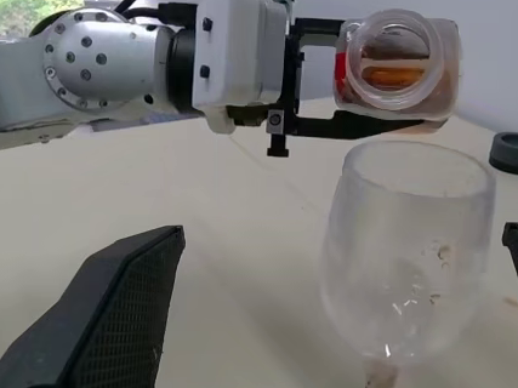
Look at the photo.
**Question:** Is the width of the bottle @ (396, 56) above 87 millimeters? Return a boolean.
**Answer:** false

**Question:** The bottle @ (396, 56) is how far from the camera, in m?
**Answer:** 0.20

